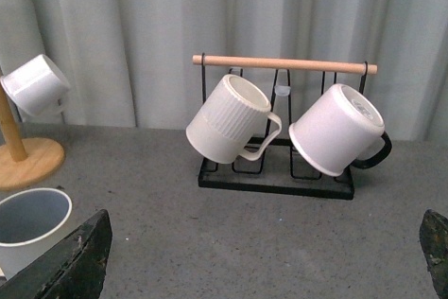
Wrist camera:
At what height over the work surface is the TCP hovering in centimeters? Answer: 28.0
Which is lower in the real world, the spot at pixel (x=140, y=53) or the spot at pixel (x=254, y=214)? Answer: spot at pixel (x=254, y=214)
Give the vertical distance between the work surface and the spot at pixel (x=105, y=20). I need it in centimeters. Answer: 20.3
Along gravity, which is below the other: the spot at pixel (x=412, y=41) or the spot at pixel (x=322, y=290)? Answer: spot at pixel (x=322, y=290)
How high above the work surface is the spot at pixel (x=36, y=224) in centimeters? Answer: 5.8
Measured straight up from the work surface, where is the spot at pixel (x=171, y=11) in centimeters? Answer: 21.8
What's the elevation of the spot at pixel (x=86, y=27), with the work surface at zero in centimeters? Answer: 19.3
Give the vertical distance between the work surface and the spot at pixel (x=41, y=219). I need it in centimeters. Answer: 6.2
